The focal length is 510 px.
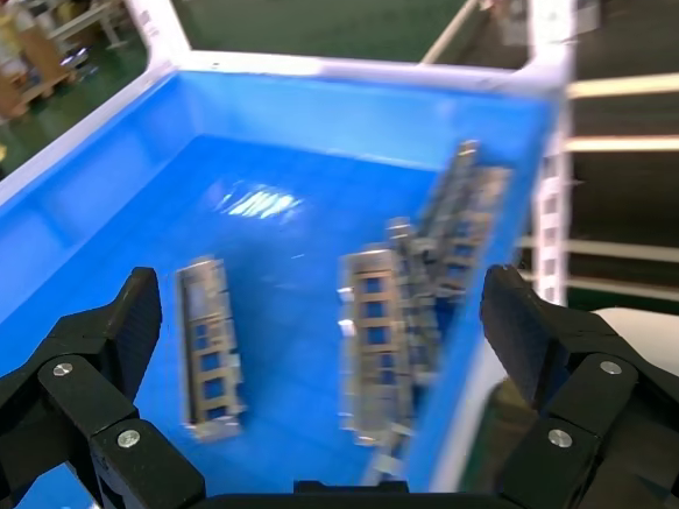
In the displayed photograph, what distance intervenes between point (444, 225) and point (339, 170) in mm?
147

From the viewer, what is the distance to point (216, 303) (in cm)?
35.2

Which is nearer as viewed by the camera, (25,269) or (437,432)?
(437,432)

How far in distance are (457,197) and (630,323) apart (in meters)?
0.40

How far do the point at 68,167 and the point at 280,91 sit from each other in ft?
0.69

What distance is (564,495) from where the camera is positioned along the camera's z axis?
76 millimetres

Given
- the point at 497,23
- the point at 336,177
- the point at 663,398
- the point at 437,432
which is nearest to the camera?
the point at 663,398

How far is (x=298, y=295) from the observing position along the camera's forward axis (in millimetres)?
367

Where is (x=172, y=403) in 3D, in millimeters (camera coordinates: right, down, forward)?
(-106, 94, 311)

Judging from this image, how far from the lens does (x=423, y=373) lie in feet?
0.96

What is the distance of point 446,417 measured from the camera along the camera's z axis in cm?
23.3

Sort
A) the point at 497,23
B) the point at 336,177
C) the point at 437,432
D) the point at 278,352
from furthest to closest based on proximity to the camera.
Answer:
the point at 497,23 > the point at 336,177 > the point at 278,352 > the point at 437,432

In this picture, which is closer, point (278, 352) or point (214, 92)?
point (278, 352)

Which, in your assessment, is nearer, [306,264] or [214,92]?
[306,264]

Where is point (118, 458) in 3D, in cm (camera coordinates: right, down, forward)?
(-3.6, 3.3, 7.8)

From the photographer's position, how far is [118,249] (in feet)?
1.39

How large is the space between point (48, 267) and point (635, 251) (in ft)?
4.36

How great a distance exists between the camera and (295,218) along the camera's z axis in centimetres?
43.1

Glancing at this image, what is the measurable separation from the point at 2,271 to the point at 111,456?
0.36m

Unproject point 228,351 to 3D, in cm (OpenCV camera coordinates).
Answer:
(-7.1, 6.2, 32.0)

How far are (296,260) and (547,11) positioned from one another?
1.065 ft

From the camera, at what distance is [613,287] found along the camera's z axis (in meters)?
1.26

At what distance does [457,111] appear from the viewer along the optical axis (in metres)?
0.42
